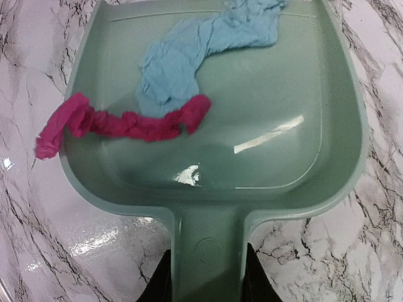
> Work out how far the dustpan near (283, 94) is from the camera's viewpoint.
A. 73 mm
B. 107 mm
B
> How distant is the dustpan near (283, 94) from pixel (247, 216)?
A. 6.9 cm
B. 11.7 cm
A
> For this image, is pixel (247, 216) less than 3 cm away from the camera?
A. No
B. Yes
A
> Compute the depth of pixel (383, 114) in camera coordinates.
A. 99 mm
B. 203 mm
A
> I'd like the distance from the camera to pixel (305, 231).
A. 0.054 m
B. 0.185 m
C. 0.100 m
C
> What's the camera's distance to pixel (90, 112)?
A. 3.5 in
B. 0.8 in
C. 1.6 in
A
